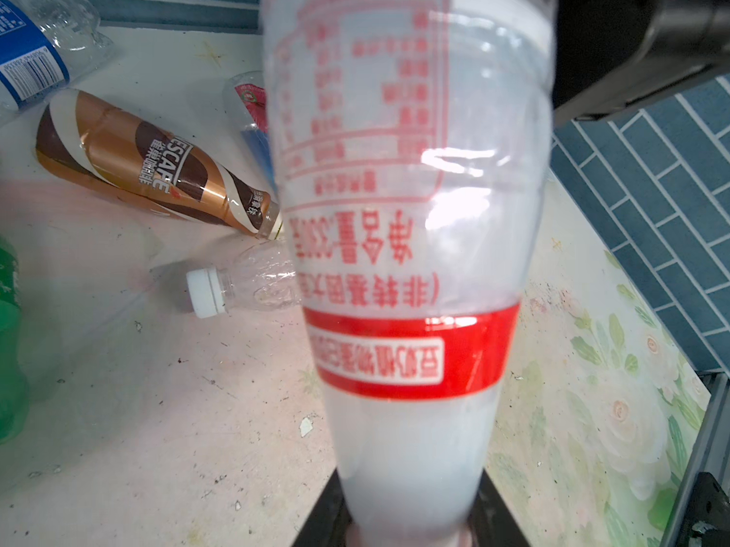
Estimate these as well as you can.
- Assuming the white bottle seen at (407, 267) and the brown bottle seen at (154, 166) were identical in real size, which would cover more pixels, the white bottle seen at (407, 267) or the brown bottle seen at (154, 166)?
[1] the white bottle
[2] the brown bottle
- [1] the white bottle
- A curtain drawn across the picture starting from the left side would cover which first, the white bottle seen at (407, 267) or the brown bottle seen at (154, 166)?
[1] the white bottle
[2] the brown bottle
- [2] the brown bottle
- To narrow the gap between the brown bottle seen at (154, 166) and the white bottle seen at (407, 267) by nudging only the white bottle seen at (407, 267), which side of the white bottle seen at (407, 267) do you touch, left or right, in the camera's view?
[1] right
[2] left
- [1] right
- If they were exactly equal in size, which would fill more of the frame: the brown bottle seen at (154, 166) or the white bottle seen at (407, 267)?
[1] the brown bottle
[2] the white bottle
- [2] the white bottle
